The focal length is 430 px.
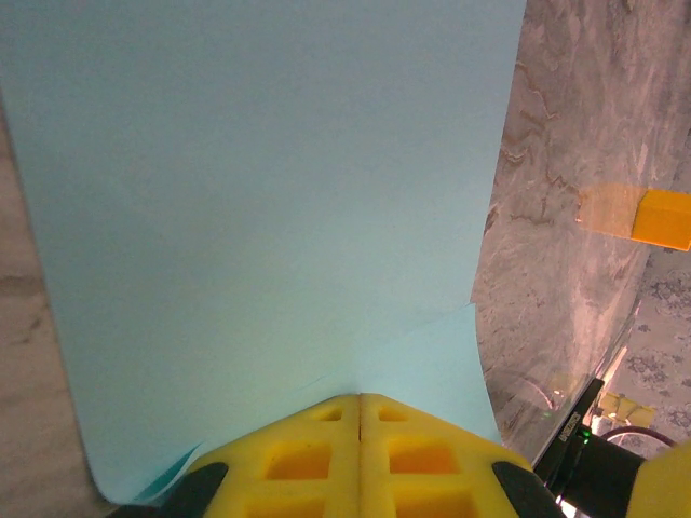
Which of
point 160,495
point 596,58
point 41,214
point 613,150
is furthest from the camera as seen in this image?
point 613,150

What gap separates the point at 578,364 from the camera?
32.2cm

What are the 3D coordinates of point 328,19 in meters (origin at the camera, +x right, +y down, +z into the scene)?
(-0.003, -0.035, 0.061)

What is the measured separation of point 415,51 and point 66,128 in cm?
5.9

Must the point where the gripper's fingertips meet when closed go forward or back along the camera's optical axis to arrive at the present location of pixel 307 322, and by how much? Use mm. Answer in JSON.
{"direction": "back", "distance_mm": 17}

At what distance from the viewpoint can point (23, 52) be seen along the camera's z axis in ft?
0.123

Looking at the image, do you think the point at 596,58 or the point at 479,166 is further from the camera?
the point at 596,58

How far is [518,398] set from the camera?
210 mm

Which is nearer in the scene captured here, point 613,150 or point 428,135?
point 428,135

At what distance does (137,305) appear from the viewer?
5.2 centimetres

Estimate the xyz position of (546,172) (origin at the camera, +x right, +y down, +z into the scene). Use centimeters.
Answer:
(6.9, -3.1, 14.8)

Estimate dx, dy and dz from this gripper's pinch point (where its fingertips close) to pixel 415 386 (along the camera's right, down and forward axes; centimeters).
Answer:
(1.6, -0.1, 2.0)

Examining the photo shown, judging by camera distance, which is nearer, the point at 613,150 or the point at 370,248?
the point at 370,248

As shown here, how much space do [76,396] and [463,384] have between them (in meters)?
0.114

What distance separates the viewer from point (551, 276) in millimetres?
190

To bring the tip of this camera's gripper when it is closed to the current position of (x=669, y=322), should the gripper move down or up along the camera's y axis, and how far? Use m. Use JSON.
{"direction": "down", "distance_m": 0.048}

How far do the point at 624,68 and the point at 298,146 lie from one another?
0.631 feet

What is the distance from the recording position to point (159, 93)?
1.83 inches

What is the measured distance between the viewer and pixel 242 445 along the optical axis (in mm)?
69

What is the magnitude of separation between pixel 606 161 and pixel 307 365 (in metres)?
0.200

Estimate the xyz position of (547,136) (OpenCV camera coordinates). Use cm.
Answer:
(6.5, -4.1, 14.0)

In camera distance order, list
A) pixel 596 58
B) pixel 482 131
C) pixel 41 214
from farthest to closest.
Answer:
pixel 596 58
pixel 482 131
pixel 41 214

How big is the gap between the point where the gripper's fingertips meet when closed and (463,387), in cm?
5.7

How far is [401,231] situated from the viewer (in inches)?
3.53

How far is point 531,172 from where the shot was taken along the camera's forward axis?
5.41 inches

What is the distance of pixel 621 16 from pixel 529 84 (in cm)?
8.5

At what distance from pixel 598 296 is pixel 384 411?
0.282 metres
